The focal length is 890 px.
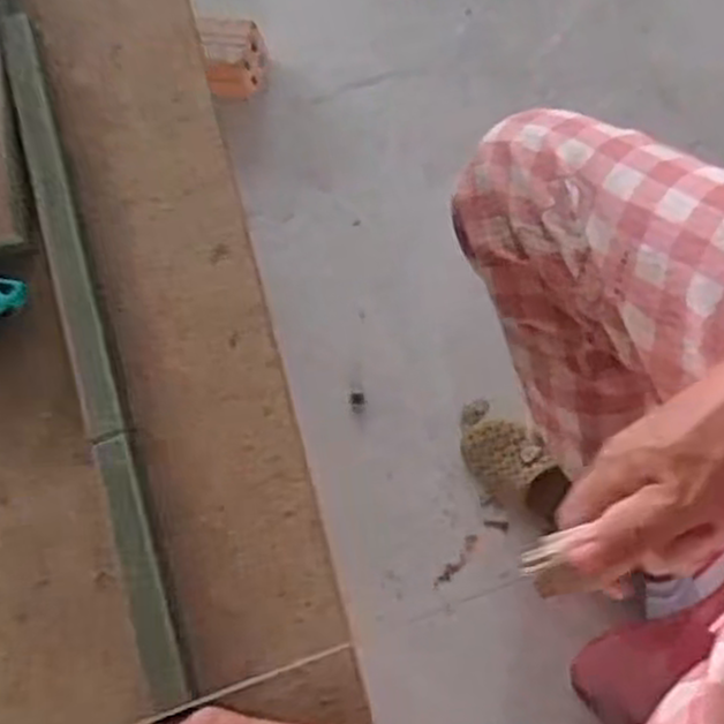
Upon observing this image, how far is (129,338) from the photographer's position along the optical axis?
47.1 cm

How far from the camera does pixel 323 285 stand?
113.0 centimetres

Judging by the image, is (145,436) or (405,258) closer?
(145,436)

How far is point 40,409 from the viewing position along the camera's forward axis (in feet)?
1.528

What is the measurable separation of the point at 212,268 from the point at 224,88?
805 millimetres

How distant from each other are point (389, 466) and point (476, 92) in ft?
1.704

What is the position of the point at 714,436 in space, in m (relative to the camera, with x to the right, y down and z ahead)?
(0.139, 0.030, 0.343)

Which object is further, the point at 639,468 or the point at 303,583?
the point at 303,583

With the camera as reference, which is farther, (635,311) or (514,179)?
(514,179)

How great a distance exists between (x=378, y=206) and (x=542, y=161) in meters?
0.577

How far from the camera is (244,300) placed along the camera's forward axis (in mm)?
469

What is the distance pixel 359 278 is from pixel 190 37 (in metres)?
0.592

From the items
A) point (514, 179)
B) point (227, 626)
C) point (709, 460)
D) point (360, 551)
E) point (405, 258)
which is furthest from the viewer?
point (405, 258)

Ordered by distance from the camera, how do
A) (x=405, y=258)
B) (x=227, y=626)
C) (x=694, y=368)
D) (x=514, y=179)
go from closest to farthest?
(x=227, y=626) → (x=694, y=368) → (x=514, y=179) → (x=405, y=258)

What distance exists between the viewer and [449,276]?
1105 mm

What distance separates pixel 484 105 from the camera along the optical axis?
1.166m

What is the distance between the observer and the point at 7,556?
17.58 inches

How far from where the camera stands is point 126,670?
415 mm

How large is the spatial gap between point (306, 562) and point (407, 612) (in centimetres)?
58.9

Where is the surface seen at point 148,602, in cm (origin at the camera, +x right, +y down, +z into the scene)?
(-9.3, 10.5, 41.9)

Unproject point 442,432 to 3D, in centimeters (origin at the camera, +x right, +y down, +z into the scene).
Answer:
(9.5, 8.1, 104.3)

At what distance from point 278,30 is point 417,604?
792 mm

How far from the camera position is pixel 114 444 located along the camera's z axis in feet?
1.448
